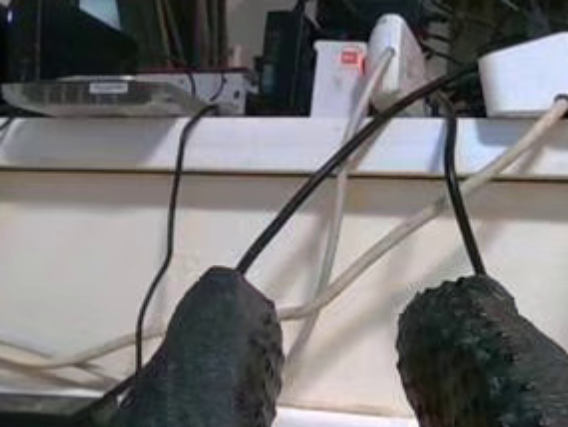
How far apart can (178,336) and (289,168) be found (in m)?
0.45

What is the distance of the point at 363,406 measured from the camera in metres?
0.56

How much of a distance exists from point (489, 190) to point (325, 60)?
16.2cm

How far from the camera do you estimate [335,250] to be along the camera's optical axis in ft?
1.66

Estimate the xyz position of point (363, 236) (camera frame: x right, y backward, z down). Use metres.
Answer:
(0.055, -0.547, 0.017)

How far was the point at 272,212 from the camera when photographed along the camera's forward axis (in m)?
0.57

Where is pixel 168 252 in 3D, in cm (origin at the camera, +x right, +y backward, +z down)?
(-8.2, -56.4, 2.8)

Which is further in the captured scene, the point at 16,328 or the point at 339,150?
the point at 16,328

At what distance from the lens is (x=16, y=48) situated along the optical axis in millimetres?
665

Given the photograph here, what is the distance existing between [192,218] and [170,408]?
1.709 ft

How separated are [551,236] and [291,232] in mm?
178

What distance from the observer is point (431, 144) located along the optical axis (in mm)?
512

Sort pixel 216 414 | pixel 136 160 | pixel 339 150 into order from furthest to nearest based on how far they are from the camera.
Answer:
pixel 136 160, pixel 339 150, pixel 216 414

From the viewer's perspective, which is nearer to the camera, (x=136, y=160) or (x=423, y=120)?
(x=423, y=120)

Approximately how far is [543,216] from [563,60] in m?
0.11

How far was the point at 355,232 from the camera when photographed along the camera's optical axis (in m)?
0.55

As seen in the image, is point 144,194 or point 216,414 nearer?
point 216,414

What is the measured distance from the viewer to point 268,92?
2.015 feet

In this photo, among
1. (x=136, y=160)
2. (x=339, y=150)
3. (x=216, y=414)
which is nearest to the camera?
(x=216, y=414)

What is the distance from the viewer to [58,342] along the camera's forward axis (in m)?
0.61

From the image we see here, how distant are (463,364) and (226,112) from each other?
1.725 feet

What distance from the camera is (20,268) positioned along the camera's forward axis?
24.55 inches

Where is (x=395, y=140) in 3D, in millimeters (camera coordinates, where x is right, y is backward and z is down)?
(73, -518, -47)
